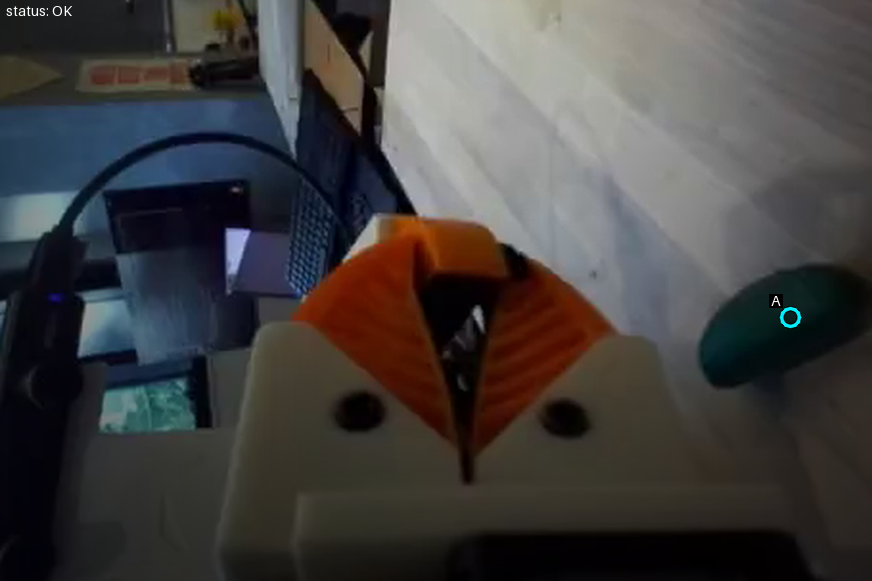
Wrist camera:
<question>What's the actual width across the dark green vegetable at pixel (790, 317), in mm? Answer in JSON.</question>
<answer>{"answer_mm": 34}</answer>
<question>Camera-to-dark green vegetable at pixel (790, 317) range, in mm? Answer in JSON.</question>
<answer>{"answer_mm": 250}</answer>
